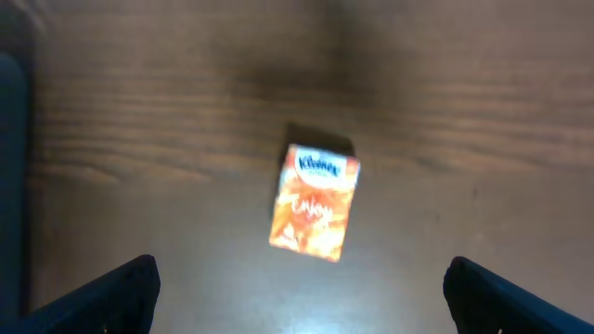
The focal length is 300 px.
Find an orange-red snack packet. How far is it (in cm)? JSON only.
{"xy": [320, 173], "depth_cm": 21.0}
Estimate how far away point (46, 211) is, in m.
0.243
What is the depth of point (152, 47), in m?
0.250
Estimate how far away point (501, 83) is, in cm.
24.7
